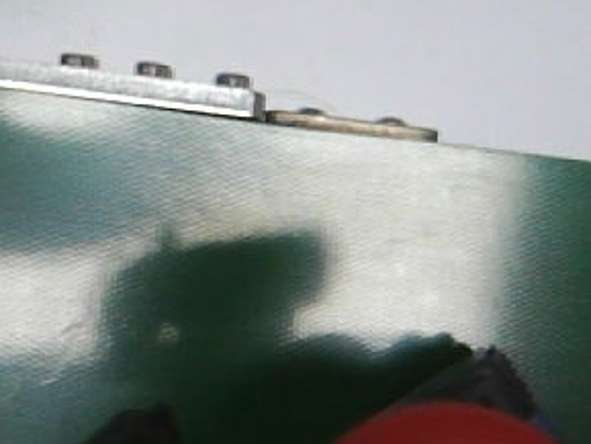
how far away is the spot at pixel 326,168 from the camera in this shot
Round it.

Approximately 19 centimetres.

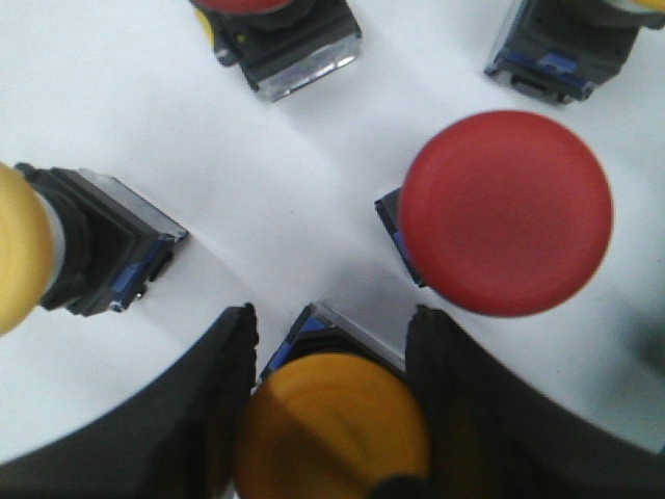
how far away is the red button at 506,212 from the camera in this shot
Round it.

Approximately 9 centimetres.

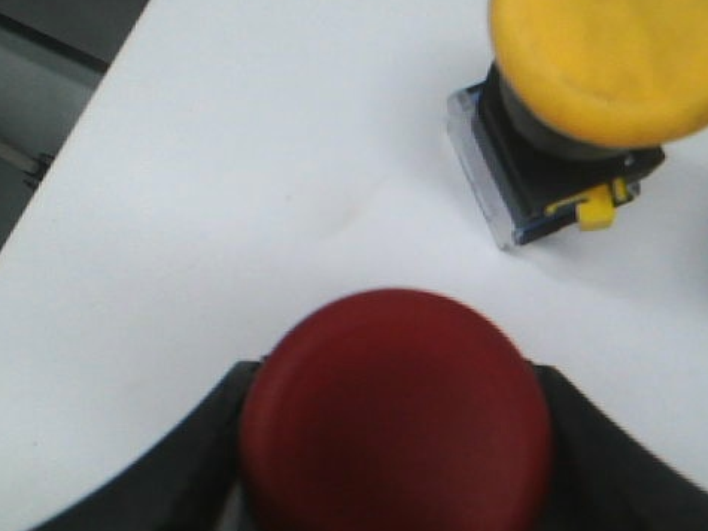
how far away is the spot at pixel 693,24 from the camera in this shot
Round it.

Approximately 10 centimetres.

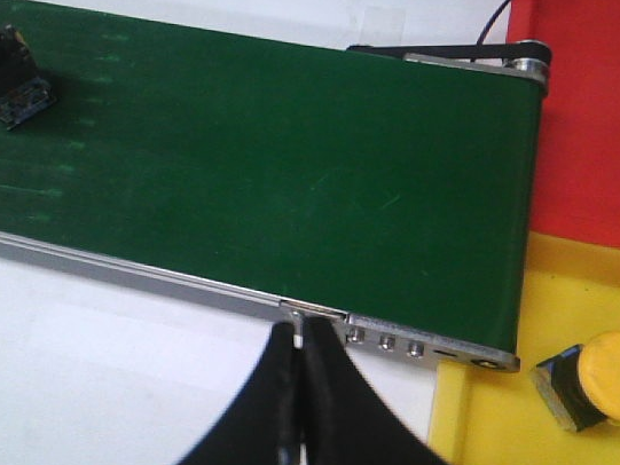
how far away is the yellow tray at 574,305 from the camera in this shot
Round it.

Approximately 33 centimetres.

